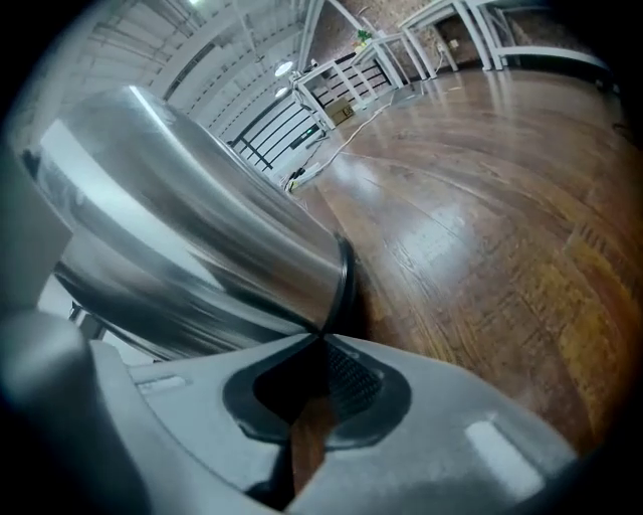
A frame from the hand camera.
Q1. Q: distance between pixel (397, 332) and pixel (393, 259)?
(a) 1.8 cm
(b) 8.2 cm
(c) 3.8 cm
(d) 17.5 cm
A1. (b)

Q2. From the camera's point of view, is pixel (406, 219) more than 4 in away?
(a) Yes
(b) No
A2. (a)

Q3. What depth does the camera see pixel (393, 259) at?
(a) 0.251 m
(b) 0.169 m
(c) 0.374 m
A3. (b)

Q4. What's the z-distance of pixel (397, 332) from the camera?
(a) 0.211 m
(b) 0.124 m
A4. (b)

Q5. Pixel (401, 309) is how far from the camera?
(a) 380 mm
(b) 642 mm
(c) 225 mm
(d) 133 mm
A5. (d)

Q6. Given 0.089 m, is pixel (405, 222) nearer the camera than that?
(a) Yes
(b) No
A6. (b)

